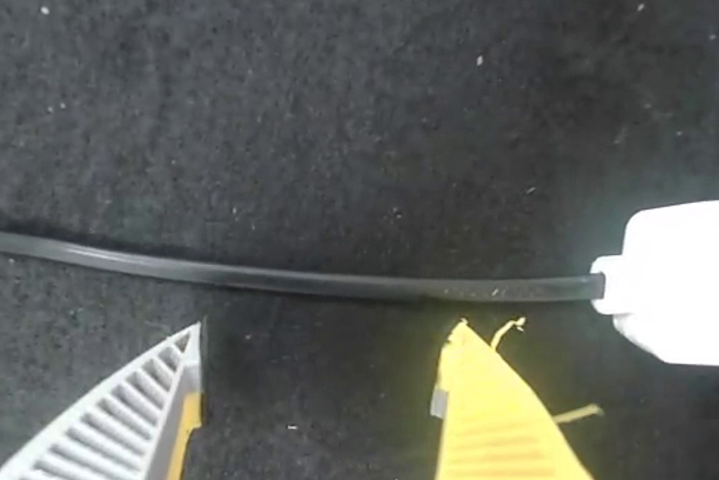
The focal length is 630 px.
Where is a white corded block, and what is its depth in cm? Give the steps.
Location: (665, 295)
Edges: (659, 208), (659, 357)
Size in pixels = 357 - 208 = 149 px
Actual size ~ 3.0 cm
Depth = focal length * actual size / size in pixels = 630 * 3.0 / 149 = 12.7 cm
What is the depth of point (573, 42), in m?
0.127
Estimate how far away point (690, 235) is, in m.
0.121
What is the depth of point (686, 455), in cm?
14.4
